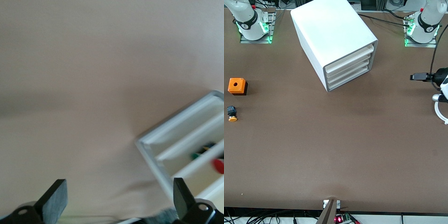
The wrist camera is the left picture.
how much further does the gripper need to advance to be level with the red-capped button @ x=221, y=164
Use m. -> ~0.243 metres.
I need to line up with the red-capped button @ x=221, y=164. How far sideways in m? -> 0.214 metres right.
